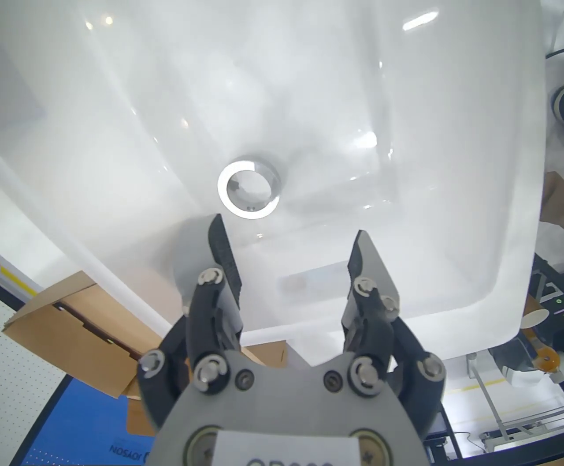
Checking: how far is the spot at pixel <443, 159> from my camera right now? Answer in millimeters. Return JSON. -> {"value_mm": 159}
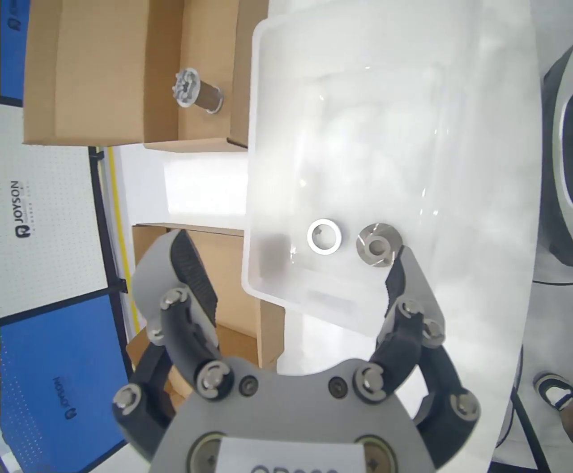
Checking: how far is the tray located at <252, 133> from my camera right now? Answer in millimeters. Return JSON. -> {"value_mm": 241}
